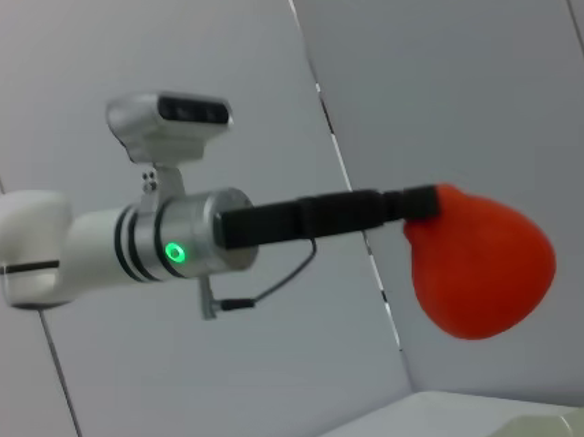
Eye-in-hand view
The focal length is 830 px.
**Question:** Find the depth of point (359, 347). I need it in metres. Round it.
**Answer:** I'd say 1.04 m.

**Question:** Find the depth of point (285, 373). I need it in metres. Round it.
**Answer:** I'd say 1.00 m.

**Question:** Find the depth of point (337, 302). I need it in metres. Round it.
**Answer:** I'd say 1.04 m.

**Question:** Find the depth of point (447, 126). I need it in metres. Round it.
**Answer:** I'd say 0.88 m.

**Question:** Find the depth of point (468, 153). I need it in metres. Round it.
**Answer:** I'd say 0.86 m.

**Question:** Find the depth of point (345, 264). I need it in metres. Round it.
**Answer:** I'd say 1.05 m.

